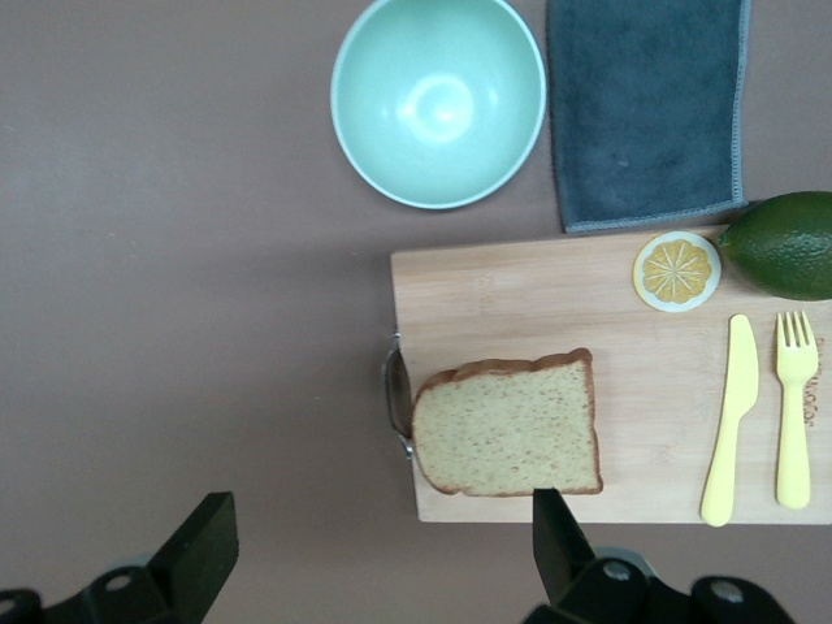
Right now, the fork at x=796, y=341 is 0.34 m from the gripper tips.
The gripper is lined up with the lemon slice at x=677, y=269 once it moves 0.20 m right and 0.07 m up.
The separation between the fingertips and the yellow knife at x=744, y=367 measures 0.32 m.
The left/right gap between the gripper fingers and the plain brown-crusted slice at x=503, y=428 measures 0.08 m right.
